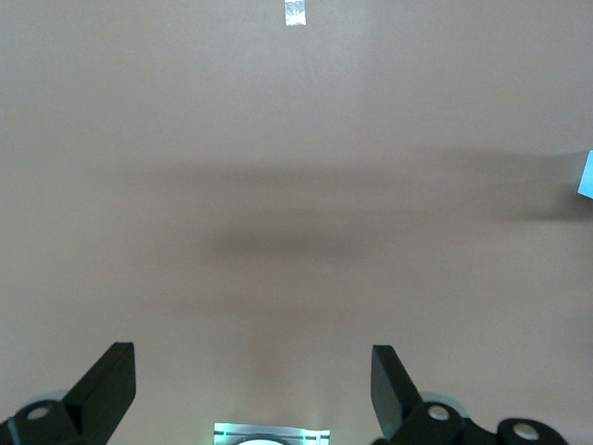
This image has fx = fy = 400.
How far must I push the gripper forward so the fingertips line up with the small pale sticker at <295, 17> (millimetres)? 356
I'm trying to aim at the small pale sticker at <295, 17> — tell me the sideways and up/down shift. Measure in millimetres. 29 right, 259 up
